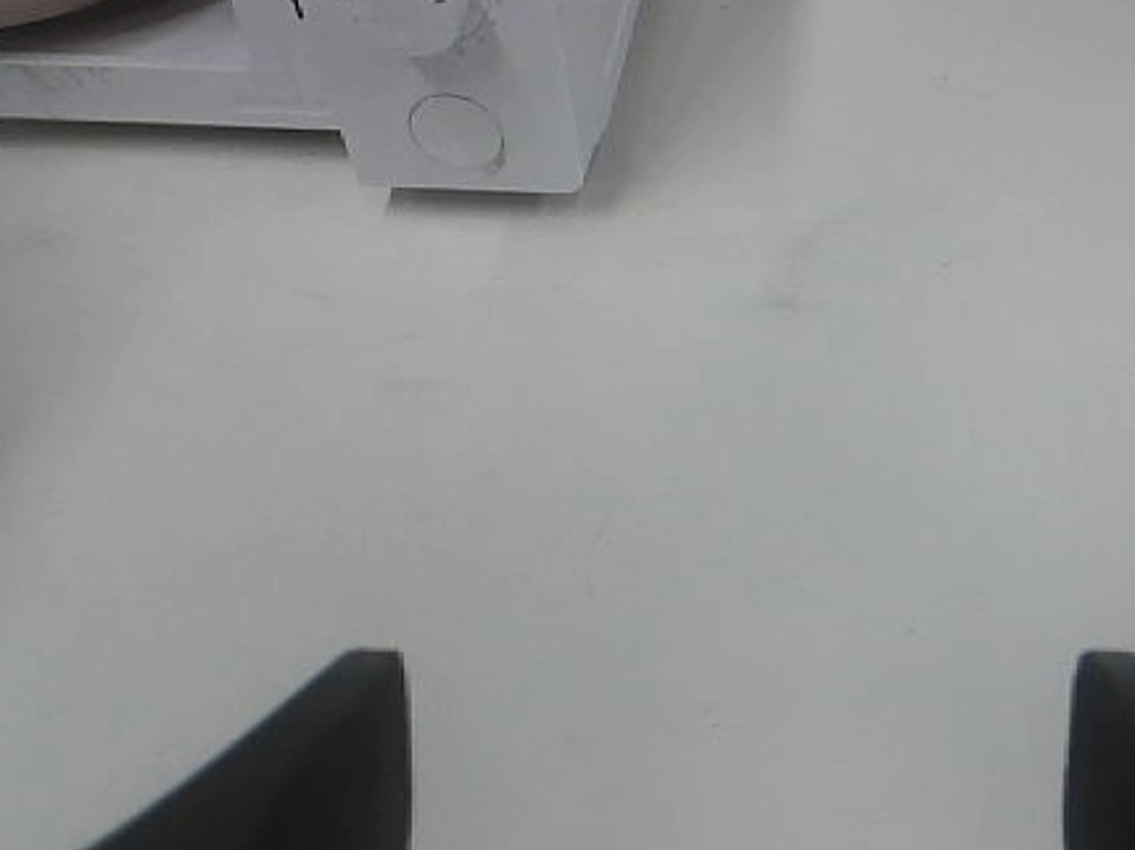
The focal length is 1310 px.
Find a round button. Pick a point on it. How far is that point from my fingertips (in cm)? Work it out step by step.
Where the fingertips would meet: pixel (744, 741), depth: about 12.0 cm
Round button: pixel (452, 125), depth: about 50.6 cm
Ahead = object depth - fingertip depth = 50.6 - 12.0 = 38.6 cm
Right of the fingertips: about -11.1 cm
Down from the fingertips: about -13.6 cm
Total distance = sqrt(ahead^2 + right^2 + down^2) = sqrt(38.6^2 + (-11.1)^2 + (-13.6)^2) = 42.4 cm
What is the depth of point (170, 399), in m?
0.480
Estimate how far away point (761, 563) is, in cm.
42.1
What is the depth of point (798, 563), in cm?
42.0
